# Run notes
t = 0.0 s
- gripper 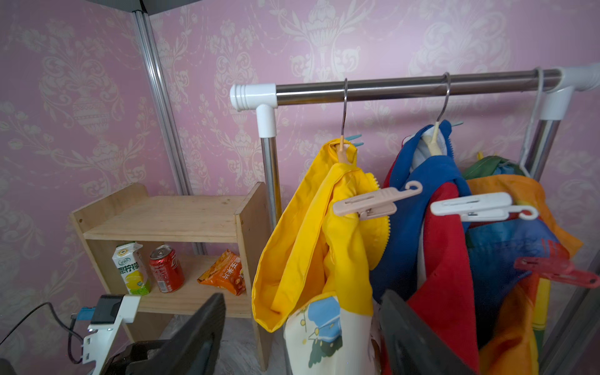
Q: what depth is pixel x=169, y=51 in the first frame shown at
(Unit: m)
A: 0.69 metres.
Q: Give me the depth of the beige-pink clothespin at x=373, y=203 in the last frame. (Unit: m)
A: 0.19 metres.
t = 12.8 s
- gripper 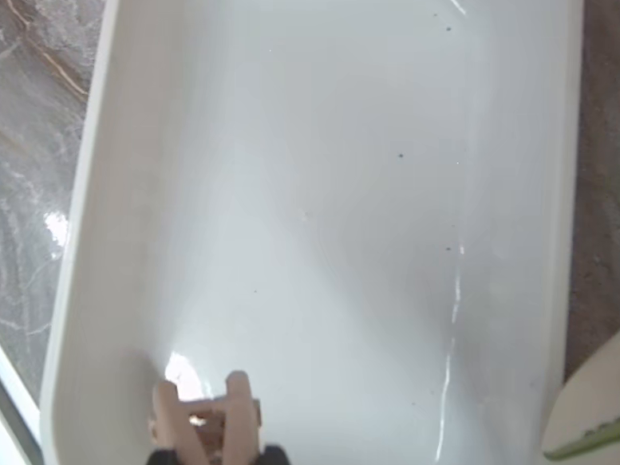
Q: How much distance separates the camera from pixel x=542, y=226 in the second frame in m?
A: 0.19 metres.
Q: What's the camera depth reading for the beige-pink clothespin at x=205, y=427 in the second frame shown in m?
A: 0.10 metres.
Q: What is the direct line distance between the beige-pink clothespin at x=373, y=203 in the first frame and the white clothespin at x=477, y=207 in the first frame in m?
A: 0.10 metres.
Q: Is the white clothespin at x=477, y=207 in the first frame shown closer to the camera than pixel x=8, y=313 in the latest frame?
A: Yes.
